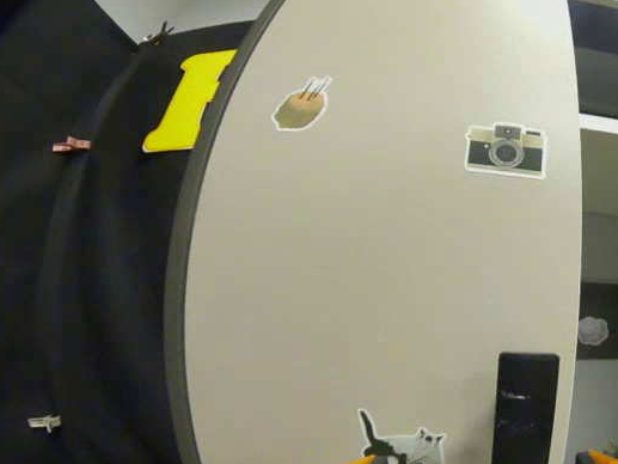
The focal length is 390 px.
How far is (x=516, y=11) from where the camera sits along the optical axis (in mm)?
231

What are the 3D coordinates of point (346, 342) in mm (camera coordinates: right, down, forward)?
(19, 71, 213)

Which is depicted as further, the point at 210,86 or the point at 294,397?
the point at 210,86

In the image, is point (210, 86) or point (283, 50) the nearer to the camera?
point (283, 50)

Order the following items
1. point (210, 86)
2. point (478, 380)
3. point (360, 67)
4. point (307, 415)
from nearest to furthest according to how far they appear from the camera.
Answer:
point (478, 380) → point (307, 415) → point (360, 67) → point (210, 86)

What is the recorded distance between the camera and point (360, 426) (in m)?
0.200

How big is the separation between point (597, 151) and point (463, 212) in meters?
0.164

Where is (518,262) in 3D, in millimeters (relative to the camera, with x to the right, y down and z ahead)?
(114, 18, 186)

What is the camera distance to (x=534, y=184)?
0.630ft

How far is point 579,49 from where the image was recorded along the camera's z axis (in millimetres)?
292

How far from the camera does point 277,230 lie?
0.244 meters

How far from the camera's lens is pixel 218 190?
0.880 ft

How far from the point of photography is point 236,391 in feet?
0.766

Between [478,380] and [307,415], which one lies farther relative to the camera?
[307,415]

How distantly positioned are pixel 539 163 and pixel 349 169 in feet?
0.382

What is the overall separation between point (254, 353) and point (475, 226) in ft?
0.530

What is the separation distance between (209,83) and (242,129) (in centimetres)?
55.1

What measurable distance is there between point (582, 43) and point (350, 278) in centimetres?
35.6

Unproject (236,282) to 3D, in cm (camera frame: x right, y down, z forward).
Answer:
(-4.9, 3.5, 24.7)

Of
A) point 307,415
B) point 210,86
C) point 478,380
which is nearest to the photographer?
point 478,380

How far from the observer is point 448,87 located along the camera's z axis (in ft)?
0.749

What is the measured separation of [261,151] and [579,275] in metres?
0.224

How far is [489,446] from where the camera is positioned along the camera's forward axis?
0.168 m
